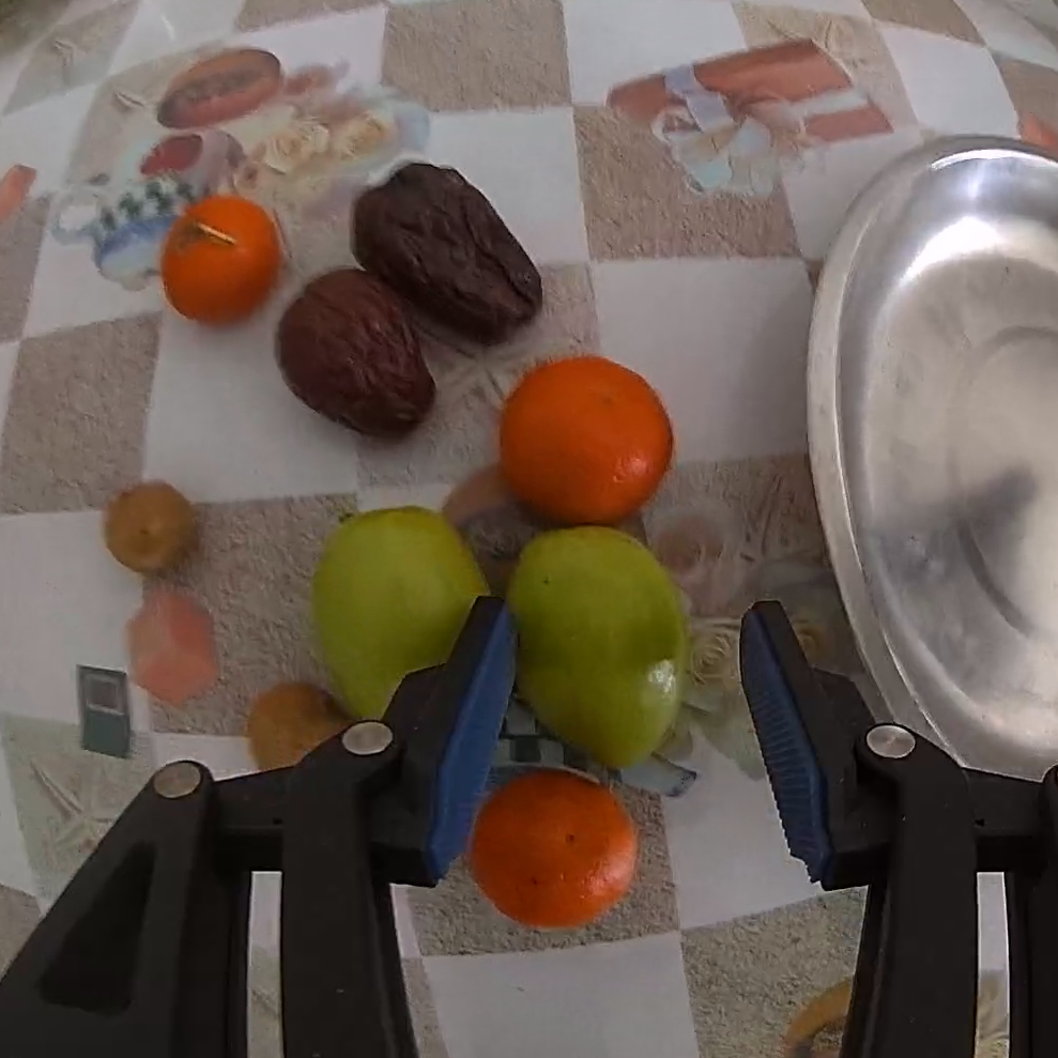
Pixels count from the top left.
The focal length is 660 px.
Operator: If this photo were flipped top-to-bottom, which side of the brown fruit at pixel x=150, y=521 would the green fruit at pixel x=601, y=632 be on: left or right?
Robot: Right
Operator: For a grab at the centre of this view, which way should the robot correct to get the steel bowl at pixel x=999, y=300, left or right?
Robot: Right
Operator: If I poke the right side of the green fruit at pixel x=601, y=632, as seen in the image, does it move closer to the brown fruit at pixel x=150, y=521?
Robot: Yes
